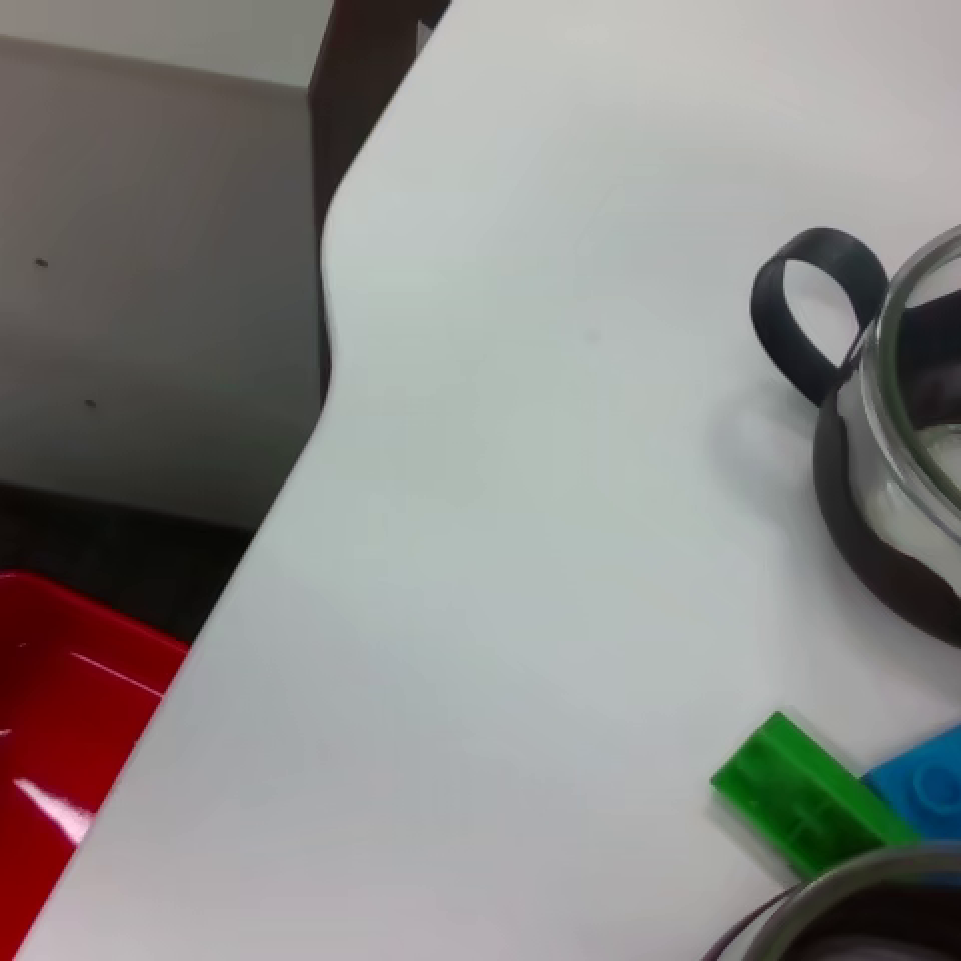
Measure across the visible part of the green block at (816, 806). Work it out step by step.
Real span ≈ 1.9 cm
Edges: (775, 848), (850, 773)
Span in pixels = √((850 − 775)² + (848 − 773)²) = 106 px
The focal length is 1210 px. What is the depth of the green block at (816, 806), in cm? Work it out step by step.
Distance from the camera = focal length × real span / span in pixels = 1210 × 1.9 / 106 = 21.7 cm
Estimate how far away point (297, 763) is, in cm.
22.2
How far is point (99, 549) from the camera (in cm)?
104.9
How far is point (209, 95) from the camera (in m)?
0.580
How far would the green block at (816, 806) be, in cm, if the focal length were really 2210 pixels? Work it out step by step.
Distance from the camera = focal length × real span / span in pixels = 2210 × 1.9 / 106 = 39.6 cm
